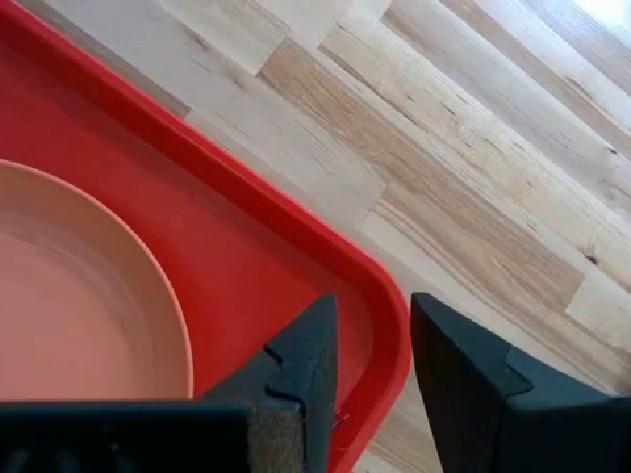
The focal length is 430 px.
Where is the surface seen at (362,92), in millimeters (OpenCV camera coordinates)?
(34, -103, 306)

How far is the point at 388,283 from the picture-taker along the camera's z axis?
0.278 metres

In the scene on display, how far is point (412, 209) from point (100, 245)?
205 mm

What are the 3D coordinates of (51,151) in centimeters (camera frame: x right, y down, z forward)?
(-16.5, -5.3, 27.5)

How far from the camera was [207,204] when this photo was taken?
11.25 inches

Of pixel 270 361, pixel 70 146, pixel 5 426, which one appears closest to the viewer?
pixel 5 426

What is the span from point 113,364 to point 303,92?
217mm

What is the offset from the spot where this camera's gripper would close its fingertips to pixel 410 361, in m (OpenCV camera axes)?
(0.047, 0.064, 0.170)

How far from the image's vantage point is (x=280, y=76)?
0.979 ft

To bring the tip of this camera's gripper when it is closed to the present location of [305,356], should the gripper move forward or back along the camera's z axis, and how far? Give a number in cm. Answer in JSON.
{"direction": "back", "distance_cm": 3.8}

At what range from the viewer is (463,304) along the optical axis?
1.012ft

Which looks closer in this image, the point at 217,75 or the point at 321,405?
the point at 321,405

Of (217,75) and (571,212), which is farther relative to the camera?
(571,212)

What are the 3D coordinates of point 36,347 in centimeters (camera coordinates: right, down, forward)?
(-16.9, 6.7, 26.4)

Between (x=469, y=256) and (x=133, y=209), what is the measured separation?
0.773 ft

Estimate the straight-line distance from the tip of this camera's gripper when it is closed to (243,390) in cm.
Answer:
5.5

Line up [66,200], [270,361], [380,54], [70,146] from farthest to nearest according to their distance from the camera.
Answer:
[380,54]
[70,146]
[66,200]
[270,361]

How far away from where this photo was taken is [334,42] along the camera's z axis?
304 millimetres

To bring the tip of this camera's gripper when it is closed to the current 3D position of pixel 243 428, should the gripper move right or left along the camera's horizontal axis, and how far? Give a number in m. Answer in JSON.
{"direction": "left", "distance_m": 0.022}

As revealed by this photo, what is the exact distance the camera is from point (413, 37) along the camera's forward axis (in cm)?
31.3

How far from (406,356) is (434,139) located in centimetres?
15.7

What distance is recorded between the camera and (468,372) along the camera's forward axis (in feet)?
0.229

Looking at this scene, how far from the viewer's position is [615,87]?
33.4cm

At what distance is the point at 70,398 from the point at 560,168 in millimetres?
378

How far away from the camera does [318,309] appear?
3.70 inches

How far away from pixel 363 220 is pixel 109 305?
173 mm
